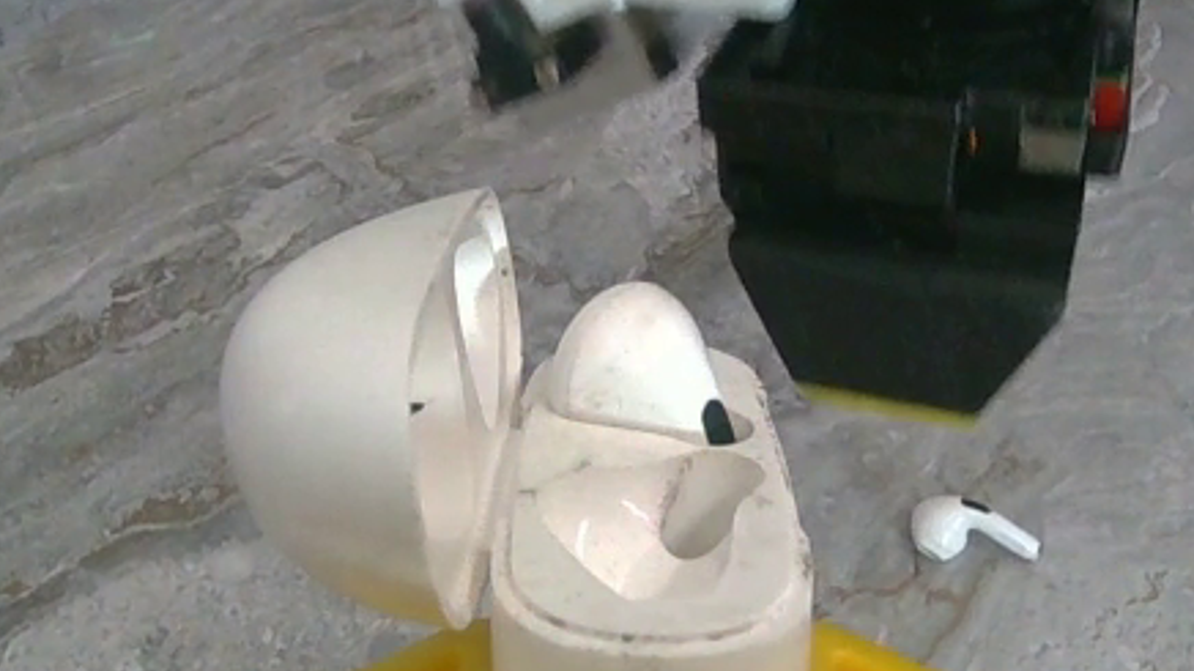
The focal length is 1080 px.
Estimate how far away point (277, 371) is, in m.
0.07
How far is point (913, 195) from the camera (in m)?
0.17
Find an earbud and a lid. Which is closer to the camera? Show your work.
Earbud: pixel (946, 521), depth ≈ 28.1 cm
Lid: pixel (373, 360), depth ≈ 6.4 cm
Depths: 6.4 < 28.1
Answer: lid
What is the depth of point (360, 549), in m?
0.06
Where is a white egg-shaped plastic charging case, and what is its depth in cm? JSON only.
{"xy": [623, 508], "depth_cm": 7.5}
